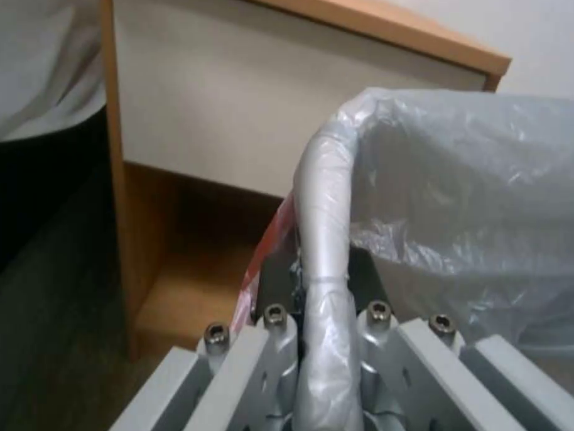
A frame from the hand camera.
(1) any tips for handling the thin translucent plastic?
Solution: Pull it gently and slowly, since thin plastic film can snag or tear.
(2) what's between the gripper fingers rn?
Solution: A plastic-covered rim
(3) What is the distance between the trash can at <323, 198> and the surface at <379, 124>, measured point to point? (Unit: millimeters)
Solution: About 45 mm, straight-line.
(4) does the camera sit more than 200 mm from the surface at <381, 70>
Solution: yes
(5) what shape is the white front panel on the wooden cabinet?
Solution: It's a flat, wide rectangle, seen at an angle.
